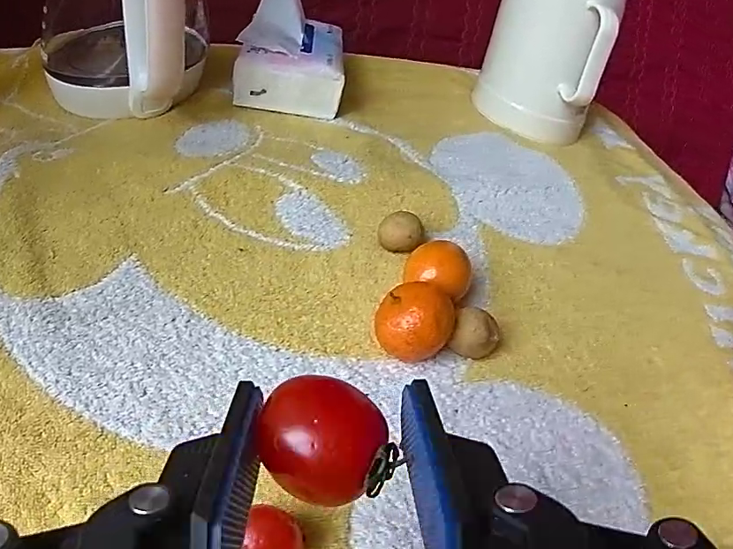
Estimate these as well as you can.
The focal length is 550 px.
If you could just squeeze the tissue pack through an opening, would the red tomato at 320,433 make it through that same opening?
Answer:
yes
Leaving out the nearer of the tissue pack and the red tomato at 320,433 to the camera, is the red tomato at 320,433 the one left?
Answer:
no
At the same range, which of the tissue pack or the red tomato at 320,433 would return more points to a depth camera?
Answer:
the tissue pack
If the lens is focused on the red tomato at 320,433, should I tell the photographer to turn the focus farther or nearer to sharpen the tissue pack?
Answer:
farther
If objects were handed over in order from the top of the image to the bottom, which of the red tomato at 320,433 or the tissue pack would be handed over last?
Answer:
the red tomato
